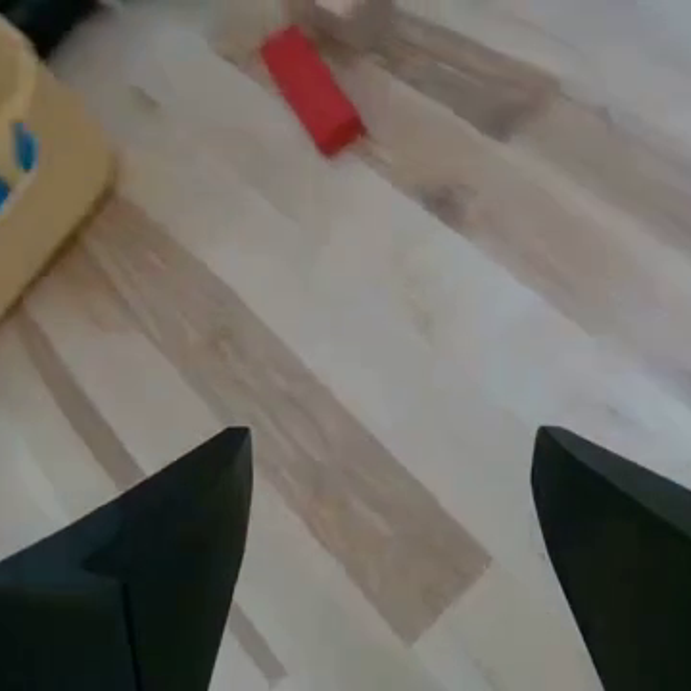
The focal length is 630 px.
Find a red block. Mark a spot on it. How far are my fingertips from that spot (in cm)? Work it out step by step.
Where the fingertips would meet: at (397, 456), depth ≈ 10.9 cm
Red block: at (323, 108), depth ≈ 29.7 cm
Forward = object depth − fingertip depth = 29.7 − 10.9 = 18.8 cm
Right of the fingertips ≈ -1.7 cm
Down from the fingertips ≈ -13.3 cm
Total distance = √(forward² + right² + down²) = √(18.8² + (-1.7)² + (-13.3)²) = 23.1 cm
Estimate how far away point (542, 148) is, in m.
0.270
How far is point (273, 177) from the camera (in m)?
0.315
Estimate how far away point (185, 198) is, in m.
0.332
